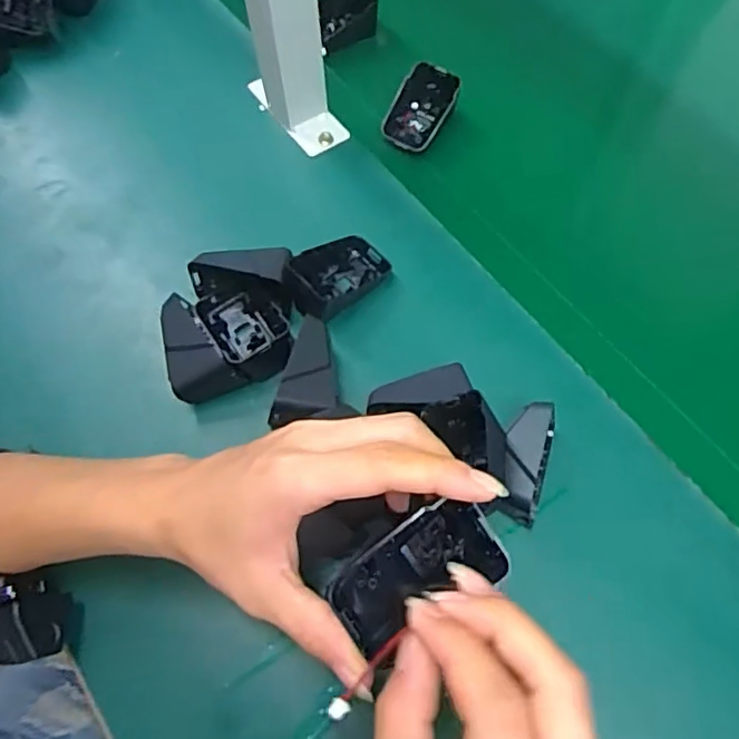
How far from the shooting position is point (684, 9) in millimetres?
631

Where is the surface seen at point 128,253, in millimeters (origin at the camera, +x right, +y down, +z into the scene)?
(-178, -87, 481)

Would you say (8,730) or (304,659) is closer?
(304,659)

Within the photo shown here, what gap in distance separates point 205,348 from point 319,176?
0.191 meters

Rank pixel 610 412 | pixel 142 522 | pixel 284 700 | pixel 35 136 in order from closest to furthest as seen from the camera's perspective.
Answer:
pixel 142 522
pixel 284 700
pixel 610 412
pixel 35 136

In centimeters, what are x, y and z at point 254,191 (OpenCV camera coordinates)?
(-9.1, -14.4, 51.0)

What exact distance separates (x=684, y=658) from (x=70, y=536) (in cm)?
34.2

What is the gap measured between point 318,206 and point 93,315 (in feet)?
0.598

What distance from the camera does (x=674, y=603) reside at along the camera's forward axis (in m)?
0.384

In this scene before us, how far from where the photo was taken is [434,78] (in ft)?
1.702

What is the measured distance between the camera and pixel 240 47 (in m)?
0.571

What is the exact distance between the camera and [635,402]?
0.438 m

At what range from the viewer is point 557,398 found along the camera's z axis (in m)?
0.426

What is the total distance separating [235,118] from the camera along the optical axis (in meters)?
0.538

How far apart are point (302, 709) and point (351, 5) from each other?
0.553 metres

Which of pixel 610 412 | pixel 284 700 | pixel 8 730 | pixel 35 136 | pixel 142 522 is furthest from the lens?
pixel 35 136

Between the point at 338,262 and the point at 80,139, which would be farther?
the point at 80,139

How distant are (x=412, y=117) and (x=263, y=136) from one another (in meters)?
0.127

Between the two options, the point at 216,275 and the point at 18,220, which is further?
the point at 18,220

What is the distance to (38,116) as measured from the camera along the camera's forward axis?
0.528 metres

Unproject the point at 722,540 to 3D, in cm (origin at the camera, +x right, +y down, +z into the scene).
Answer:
(21.5, 10.3, 38.5)

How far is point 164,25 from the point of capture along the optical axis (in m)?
0.578

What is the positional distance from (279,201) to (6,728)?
417 mm
